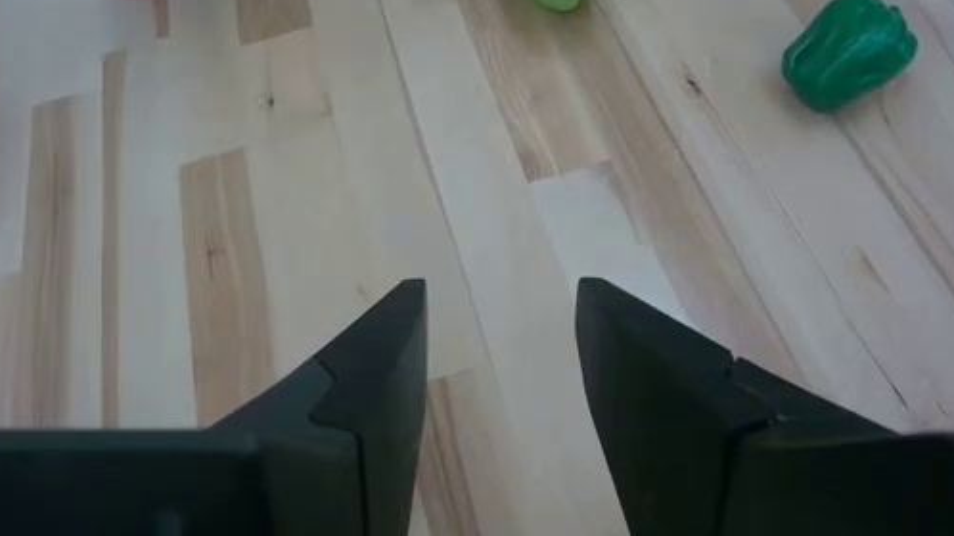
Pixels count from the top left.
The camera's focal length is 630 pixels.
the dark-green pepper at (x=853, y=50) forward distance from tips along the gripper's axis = 199 millimeters
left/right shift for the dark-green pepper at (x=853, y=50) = Right by 179 millimeters
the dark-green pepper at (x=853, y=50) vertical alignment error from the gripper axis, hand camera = Up by 18 millimeters
